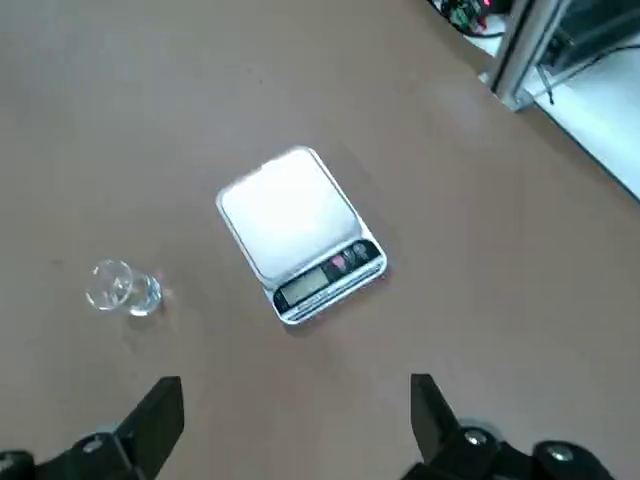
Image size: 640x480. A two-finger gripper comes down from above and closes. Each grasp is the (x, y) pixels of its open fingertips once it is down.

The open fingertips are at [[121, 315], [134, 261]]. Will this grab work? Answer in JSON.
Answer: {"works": true}

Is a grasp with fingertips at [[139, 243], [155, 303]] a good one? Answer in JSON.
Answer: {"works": false, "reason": "slips"}

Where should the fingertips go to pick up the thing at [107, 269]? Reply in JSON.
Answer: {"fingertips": [[108, 317], [126, 260]]}

